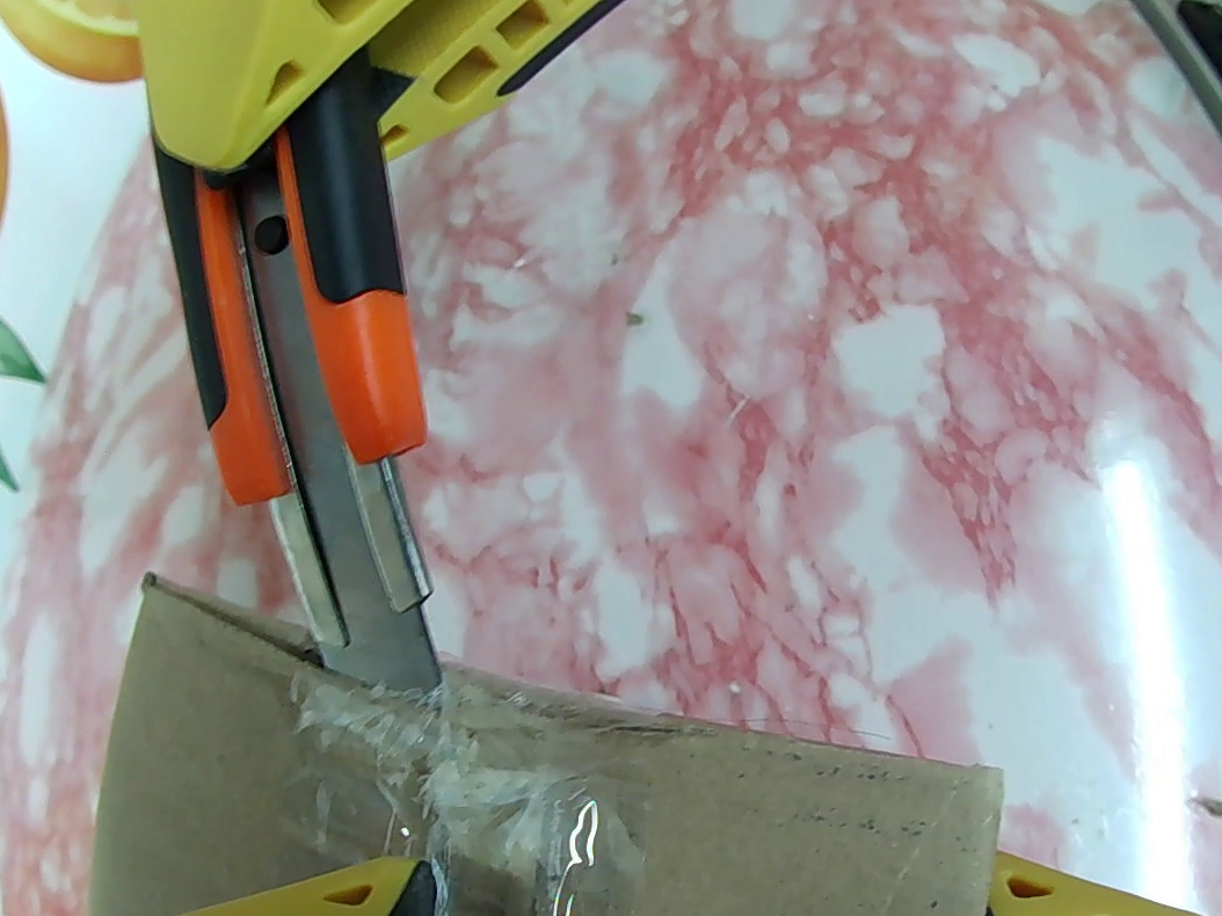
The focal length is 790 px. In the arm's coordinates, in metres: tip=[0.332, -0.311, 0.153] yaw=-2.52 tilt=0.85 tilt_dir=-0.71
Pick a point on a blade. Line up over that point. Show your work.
Blade: at (344, 530)
Where the gripper would land: (638, 876)
Error right in the image ~ -0.033 m
Error up in the image ~ 0.042 m
Image right, in the arm's axes = (cos(yaw), sin(yaw)) = (cos(-2.52), sin(-2.52)) = (-0.813, -0.582)
Image up, in the arm's axes = (-sin(yaw), cos(yaw)) = (0.582, -0.813)
Move = error right * image right + error up * image up = -0.033 * (-0.813, -0.582) + 0.042 * (0.582, -0.813) = (0.051, -0.015) m
New position = tip + move = (0.332, -0.311) + (0.051, -0.015) = (0.383, -0.326) m
Length of the move = sqrt(0.051**2 + (-0.015)**2) = 0.053 m
Lined up already (within 0.02 m)? 0.053 >= 0.02, so no
